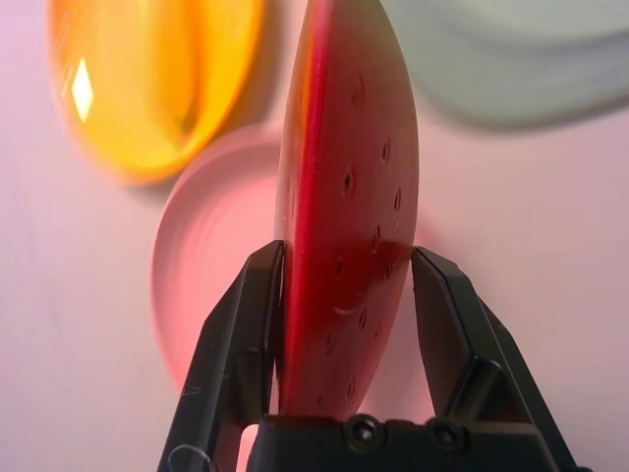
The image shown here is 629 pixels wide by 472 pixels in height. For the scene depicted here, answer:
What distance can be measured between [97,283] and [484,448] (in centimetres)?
35.9

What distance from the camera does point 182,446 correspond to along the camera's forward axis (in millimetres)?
64

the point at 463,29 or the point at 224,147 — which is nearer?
the point at 463,29

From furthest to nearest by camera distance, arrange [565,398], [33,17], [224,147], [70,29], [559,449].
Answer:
1. [33,17]
2. [70,29]
3. [224,147]
4. [565,398]
5. [559,449]

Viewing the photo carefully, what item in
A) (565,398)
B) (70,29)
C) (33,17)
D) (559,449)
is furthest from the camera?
(33,17)

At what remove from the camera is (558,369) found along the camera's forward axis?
0.163 m

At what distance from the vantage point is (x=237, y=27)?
22.0 cm

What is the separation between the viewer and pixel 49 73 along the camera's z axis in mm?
360

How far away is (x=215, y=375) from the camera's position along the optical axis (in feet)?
0.249

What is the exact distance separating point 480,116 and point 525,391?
0.130 metres

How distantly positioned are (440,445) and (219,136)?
223 mm

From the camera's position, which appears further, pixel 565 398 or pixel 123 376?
pixel 123 376

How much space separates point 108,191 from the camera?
12.67 inches

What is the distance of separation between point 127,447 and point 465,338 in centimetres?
36.1

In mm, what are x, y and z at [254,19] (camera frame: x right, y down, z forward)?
(-33, -121, 212)

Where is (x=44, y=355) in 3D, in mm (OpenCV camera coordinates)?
(-288, 125, 410)

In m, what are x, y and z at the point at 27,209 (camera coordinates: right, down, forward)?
(-0.302, -0.030, 0.405)

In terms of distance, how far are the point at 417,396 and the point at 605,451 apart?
77 mm

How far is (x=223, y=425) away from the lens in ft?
0.226

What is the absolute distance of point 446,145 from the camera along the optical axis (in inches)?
7.07

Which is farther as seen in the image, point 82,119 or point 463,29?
point 82,119

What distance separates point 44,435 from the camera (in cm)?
42.7

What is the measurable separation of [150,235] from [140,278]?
3.9cm
